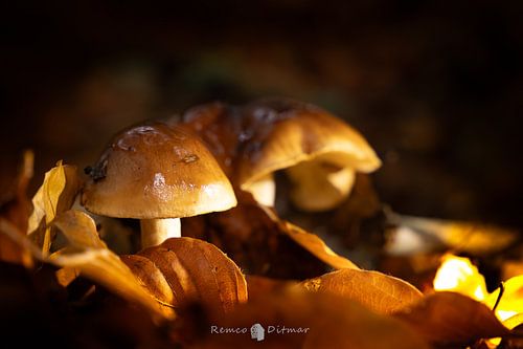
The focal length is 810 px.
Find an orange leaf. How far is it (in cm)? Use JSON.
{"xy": [367, 288], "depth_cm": 20.5}
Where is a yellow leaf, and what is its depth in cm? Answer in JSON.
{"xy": [100, 261], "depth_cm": 18.6}
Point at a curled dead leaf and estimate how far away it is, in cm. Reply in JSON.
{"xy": [452, 235], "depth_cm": 32.2}
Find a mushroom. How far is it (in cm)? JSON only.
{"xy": [157, 180], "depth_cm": 22.5}
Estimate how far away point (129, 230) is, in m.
0.28
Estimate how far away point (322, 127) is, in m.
0.28
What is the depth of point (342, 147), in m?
0.28
